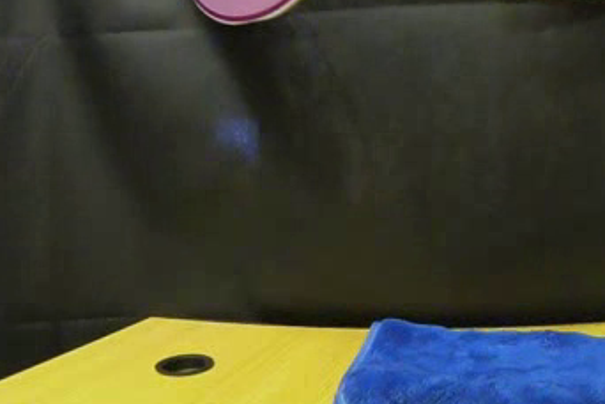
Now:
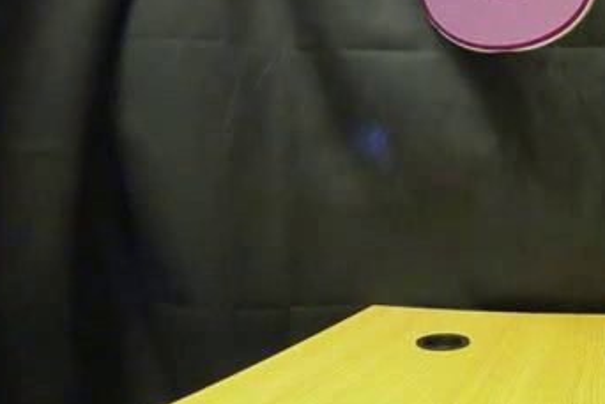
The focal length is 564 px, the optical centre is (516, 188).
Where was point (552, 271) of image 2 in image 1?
[318, 279]
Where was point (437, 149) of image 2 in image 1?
[189, 140]
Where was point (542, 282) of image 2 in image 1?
[308, 292]
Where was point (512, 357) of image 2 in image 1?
[245, 385]
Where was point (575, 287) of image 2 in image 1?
[351, 297]
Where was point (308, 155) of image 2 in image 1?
[68, 153]
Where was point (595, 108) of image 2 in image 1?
[352, 83]
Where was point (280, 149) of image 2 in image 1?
[42, 149]
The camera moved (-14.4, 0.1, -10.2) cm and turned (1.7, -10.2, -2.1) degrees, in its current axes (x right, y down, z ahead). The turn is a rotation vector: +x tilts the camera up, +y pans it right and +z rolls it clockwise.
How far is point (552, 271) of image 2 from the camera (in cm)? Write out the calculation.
In image 1: (318, 279)
Lens distortion: too large to triangulate
Depth by eye ≈ 64.8 cm
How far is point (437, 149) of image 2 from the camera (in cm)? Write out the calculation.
In image 1: (189, 140)
Lens distortion: too large to triangulate
Depth by eye ≈ 66.3 cm
